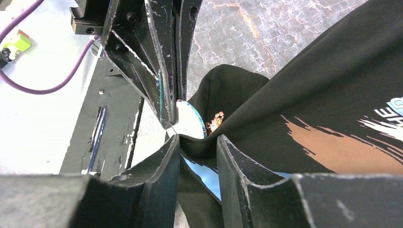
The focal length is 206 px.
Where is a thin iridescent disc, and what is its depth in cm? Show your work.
Pixel: (190, 121)
Endpoints: (186, 134), (189, 103)
Size in pixels = √((189 - 186)² + (134 - 103)²) = 31 px
True size ≈ 2.3 cm
Distance from the camera = focal length × true size / size in pixels = 206 × 2.3 / 31 = 15.3 cm
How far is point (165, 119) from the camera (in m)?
0.15
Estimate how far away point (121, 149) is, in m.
0.28
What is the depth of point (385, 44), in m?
0.19
